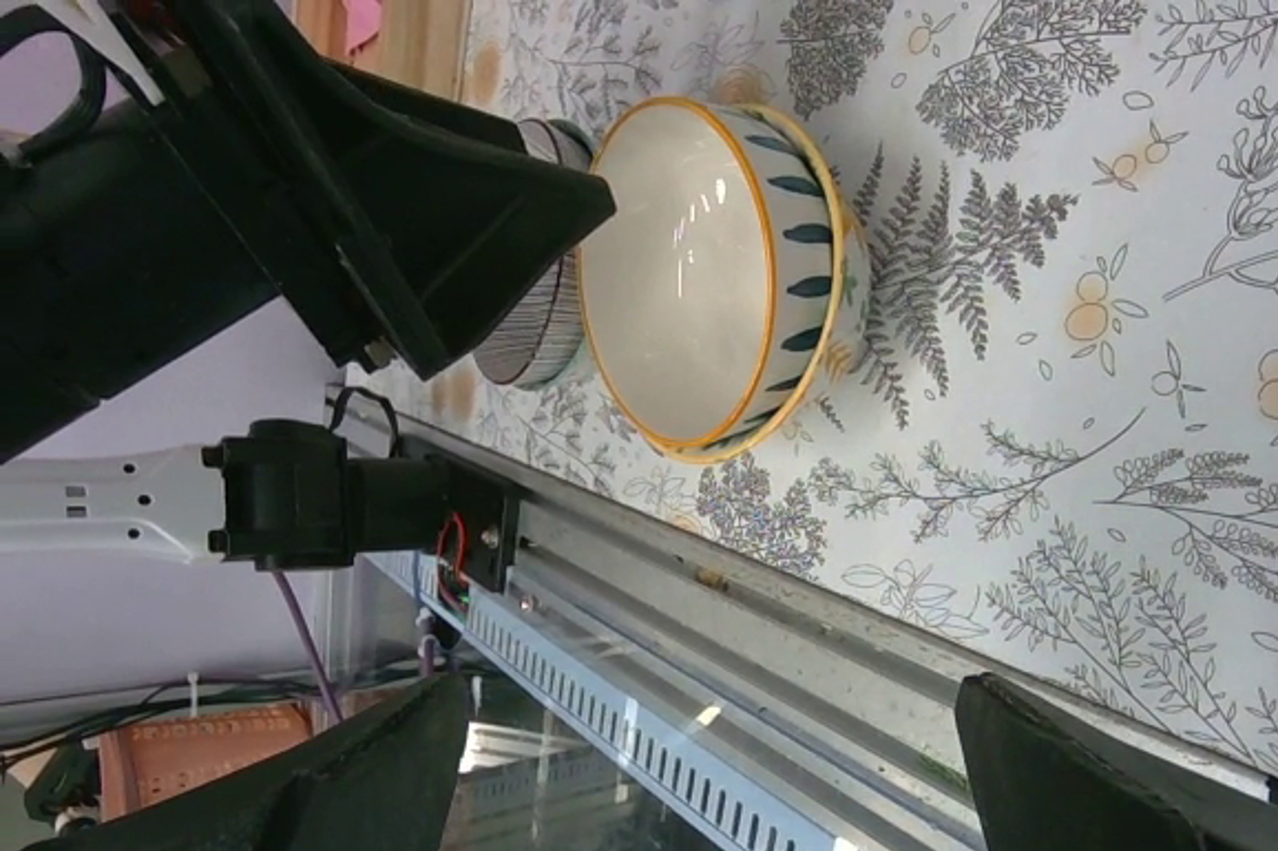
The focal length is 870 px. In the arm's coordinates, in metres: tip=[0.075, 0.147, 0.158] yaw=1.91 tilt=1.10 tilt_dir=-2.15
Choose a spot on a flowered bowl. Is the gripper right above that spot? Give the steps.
Flowered bowl: at (704, 281)
Spot straight below the gripper: (1129, 574)
Error right in the image ≈ -0.137 m
Error up in the image ≈ 0.098 m
Image right, in the arm's axes = (cos(yaw), sin(yaw)) = (cos(1.91), sin(1.91)) = (-0.333, 0.943)
Image up, in the arm's axes = (-sin(yaw), cos(yaw)) = (-0.943, -0.333)
Move = error right × image right + error up × image up = -0.137 × (-0.333, 0.943) + 0.098 × (-0.943, -0.333) = (-0.047, -0.162) m
Target = tip + move = (0.075, 0.147) + (-0.047, -0.162) = (0.028, -0.015) m
Length of the move = √((-0.047)² + (-0.162)²) = 0.169 m
Lined up (within 0.02 m)? 0.169 ≥ 0.02, so no
